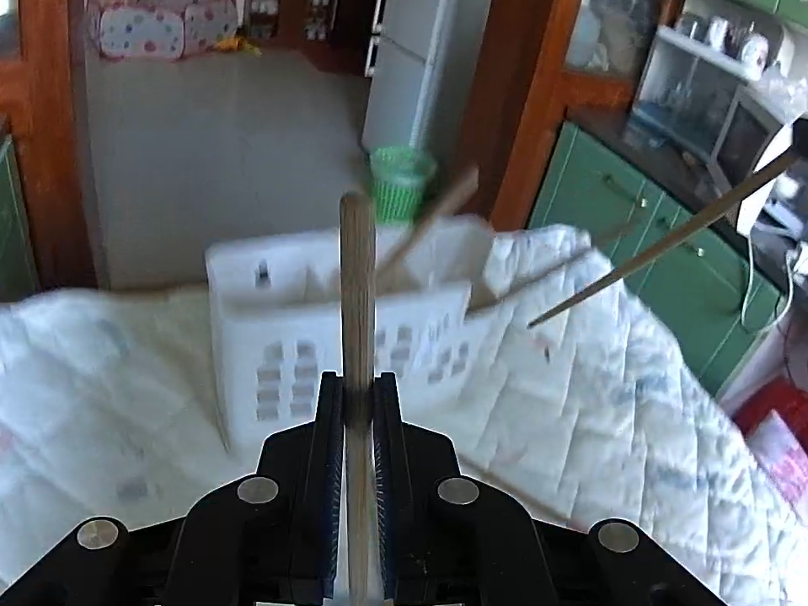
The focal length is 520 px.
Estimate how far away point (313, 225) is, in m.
2.028
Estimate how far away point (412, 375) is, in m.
0.343
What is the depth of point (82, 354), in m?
0.381
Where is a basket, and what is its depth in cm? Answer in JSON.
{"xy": [404, 169], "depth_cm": 202.3}
